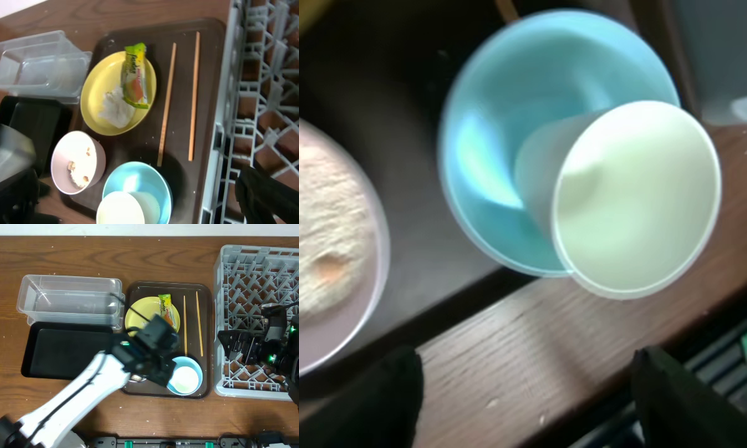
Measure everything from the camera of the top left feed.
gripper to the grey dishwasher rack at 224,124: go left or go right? right
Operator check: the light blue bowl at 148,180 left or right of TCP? right
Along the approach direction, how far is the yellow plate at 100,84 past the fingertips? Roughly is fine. approximately 37 cm
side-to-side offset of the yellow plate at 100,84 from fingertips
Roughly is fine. left by 8 cm
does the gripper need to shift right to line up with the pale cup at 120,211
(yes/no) no
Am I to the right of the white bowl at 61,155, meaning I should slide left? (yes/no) yes
